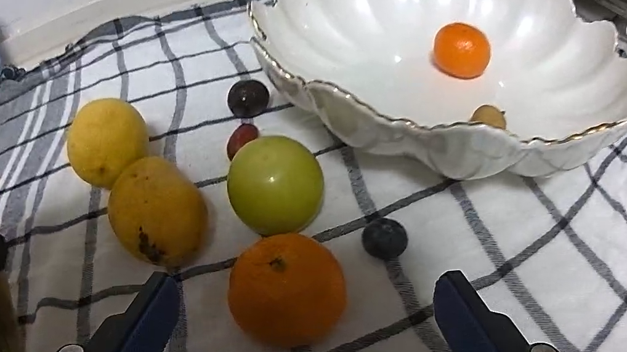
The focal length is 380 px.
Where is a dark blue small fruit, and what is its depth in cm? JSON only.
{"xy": [384, 237], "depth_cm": 17.2}
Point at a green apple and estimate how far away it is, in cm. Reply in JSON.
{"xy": [275, 185], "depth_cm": 17.0}
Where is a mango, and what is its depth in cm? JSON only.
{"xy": [157, 210], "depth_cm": 16.3}
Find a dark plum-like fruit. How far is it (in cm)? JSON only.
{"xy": [247, 97], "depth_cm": 25.6}
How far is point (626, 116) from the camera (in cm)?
15.7
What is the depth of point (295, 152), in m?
0.176
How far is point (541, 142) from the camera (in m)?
0.139
